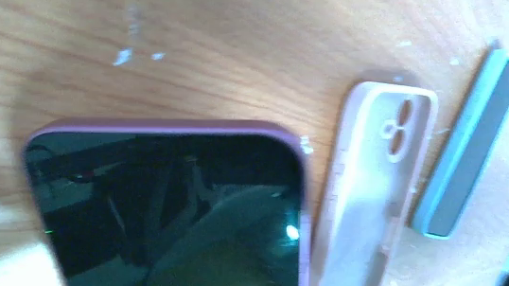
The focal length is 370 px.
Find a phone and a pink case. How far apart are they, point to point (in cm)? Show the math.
Phone: pixel (174, 218), depth ≈ 9.4 cm
Pink case: pixel (86, 124), depth ≈ 9.0 cm
Gap across the image ≈ 3.1 cm
Depth gap = 9.4 − 9.0 = 0.4 cm
Straight-line distance = √(gap across the image² + depth gap²) = √(3.1² + 0.4²) = 3.1 cm
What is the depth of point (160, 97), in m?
0.11
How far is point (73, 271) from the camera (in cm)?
10.0
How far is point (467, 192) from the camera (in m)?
0.32
